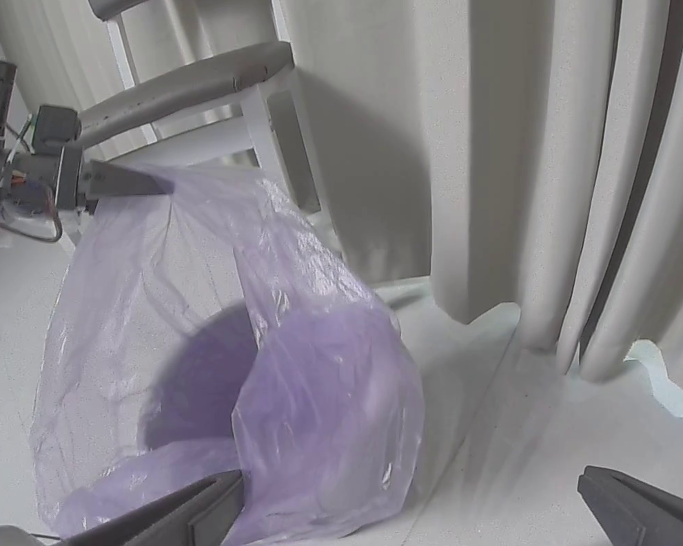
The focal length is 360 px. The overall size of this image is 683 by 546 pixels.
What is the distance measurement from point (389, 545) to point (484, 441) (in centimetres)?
18.7

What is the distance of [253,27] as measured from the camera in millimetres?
656

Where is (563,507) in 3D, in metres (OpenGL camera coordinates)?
(0.262, -0.288, -0.325)

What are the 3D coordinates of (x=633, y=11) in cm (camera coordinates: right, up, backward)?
(19.7, 19.7, -16.9)

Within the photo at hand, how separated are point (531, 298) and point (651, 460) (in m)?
0.286

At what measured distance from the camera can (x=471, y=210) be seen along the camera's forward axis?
1.341 feet

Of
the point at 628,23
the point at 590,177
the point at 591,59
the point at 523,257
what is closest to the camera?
the point at 628,23

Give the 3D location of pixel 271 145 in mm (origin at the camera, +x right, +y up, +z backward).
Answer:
(-82, 145, -403)

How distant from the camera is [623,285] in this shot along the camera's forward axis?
30.3 centimetres

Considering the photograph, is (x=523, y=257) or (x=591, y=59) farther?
(x=523, y=257)

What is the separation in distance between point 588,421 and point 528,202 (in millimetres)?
319

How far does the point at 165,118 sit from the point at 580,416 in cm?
63.9

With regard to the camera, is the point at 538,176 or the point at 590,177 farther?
the point at 538,176

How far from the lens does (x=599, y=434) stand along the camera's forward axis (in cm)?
37.4

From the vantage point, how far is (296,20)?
0.396 metres

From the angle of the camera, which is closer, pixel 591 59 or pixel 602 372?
pixel 591 59

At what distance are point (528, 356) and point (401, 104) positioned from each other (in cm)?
42.0

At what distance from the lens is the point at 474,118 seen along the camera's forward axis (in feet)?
1.107

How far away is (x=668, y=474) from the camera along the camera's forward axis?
0.295 metres

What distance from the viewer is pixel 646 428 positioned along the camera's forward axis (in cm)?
35.1

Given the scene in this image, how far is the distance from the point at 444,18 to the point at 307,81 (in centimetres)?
20.3

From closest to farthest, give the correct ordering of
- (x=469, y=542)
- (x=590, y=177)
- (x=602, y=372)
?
(x=590, y=177)
(x=469, y=542)
(x=602, y=372)

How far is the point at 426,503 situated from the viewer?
0.386 m
